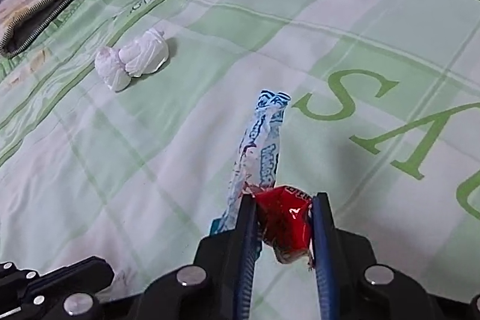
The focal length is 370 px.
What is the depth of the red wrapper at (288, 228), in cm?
12.8
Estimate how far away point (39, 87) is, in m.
0.447
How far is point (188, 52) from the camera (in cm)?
34.2
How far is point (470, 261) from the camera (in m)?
0.150
